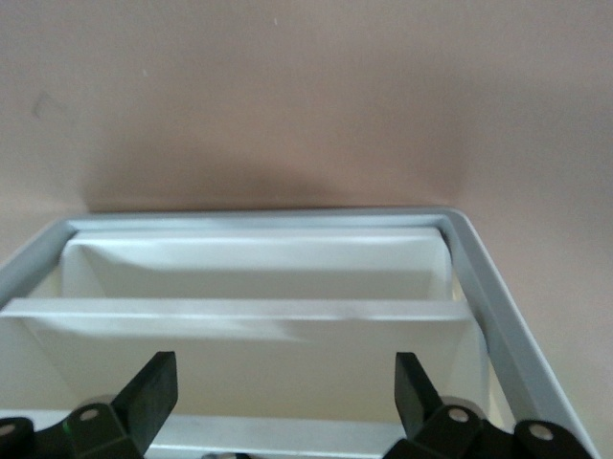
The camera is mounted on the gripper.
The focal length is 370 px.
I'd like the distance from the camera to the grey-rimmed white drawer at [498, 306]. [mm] 175 mm
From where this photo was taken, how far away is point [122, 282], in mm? 273 mm
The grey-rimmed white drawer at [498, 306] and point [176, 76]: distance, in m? 0.211 m
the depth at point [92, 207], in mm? 271 mm
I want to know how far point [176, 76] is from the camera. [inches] 8.4 in
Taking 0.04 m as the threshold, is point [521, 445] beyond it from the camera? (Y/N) Y
